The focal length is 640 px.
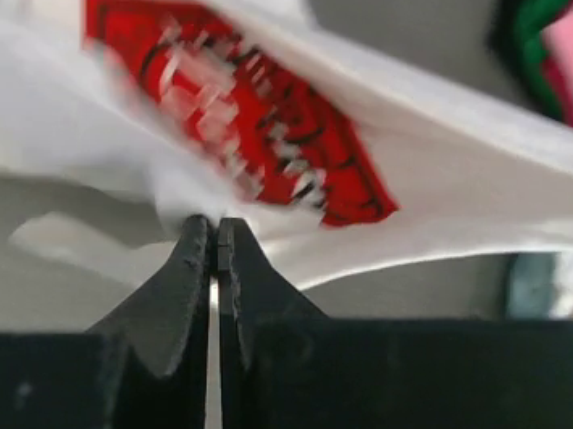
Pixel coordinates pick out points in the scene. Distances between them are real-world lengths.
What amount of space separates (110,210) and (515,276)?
507 millimetres

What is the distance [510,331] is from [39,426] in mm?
25

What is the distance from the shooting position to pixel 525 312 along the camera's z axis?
770 mm

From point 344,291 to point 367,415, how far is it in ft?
1.987

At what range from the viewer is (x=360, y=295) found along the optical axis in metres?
0.644

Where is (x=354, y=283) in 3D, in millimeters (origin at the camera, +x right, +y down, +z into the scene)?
(65, 66, 640)

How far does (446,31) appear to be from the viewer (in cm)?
72.4

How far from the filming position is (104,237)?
483mm

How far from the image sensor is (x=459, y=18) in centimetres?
73.8

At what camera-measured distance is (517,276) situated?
0.780m

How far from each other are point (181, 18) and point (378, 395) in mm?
505

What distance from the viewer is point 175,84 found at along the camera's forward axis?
0.491m

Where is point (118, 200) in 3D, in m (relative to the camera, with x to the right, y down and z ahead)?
(-0.133, -0.011, 0.493)

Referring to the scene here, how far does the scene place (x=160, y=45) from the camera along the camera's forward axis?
1.628ft

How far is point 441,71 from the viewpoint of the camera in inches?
28.29

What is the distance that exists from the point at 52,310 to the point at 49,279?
23mm

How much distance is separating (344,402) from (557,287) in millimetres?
775

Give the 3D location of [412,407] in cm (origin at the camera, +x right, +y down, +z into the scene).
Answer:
(0.6, 1.0, 3.3)
